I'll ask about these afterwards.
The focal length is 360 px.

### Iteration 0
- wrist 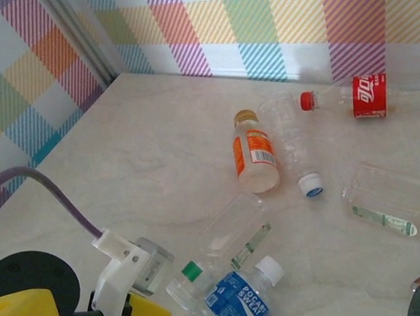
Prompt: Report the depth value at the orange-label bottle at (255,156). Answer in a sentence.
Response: I'd estimate 49.3 centimeters.

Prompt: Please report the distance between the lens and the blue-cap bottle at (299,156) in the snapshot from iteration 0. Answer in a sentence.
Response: That's 48.9 centimeters.

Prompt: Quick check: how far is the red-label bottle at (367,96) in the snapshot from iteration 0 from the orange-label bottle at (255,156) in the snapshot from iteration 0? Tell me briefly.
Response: Estimated: 18.6 centimeters.


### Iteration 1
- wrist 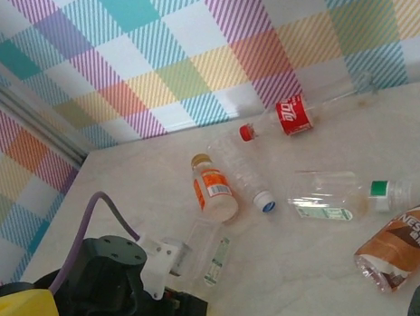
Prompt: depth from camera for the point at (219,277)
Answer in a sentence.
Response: I'd estimate 53.8 centimeters.

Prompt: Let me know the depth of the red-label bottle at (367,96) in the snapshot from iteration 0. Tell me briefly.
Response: Somewhere near 50.4 centimeters.

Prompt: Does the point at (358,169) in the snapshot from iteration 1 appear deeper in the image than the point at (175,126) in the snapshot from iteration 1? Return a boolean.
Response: False


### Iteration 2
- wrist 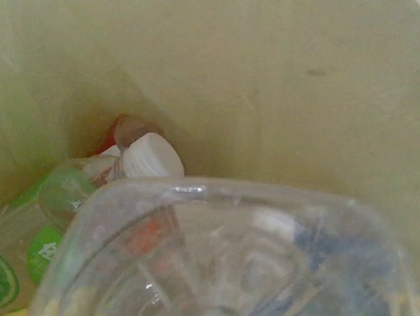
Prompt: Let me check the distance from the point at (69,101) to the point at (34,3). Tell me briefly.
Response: Estimated: 7.0 centimeters.

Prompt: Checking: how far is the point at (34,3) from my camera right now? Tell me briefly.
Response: About 13.6 centimeters.

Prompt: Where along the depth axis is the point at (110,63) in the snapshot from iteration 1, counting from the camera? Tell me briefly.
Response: Roughly 74.3 centimeters.


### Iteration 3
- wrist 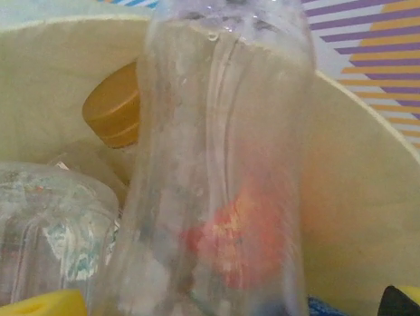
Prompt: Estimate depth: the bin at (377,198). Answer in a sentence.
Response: It's roughly 15.4 centimeters from the lens.

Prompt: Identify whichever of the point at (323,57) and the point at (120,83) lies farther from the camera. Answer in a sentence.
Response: It would be the point at (323,57).

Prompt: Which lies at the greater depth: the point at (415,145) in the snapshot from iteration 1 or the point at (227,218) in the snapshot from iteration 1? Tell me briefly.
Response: Farther: the point at (227,218) in the snapshot from iteration 1

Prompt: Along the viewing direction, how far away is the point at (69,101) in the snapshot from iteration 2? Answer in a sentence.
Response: It's 20.0 centimeters away.

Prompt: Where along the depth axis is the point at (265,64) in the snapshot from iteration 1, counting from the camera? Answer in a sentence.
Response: The camera is 64.2 centimeters from the point at (265,64) in the snapshot from iteration 1.

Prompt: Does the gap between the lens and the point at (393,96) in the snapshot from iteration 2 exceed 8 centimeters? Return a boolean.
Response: True

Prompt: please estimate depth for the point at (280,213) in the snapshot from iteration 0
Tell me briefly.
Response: Roughly 49.2 centimeters from the viewpoint.

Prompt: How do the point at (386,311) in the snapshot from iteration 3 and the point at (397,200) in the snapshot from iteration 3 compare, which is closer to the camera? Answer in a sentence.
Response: The point at (386,311) in the snapshot from iteration 3 sits closer.

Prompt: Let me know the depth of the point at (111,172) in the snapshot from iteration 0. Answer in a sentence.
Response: I'd estimate 68.8 centimeters.

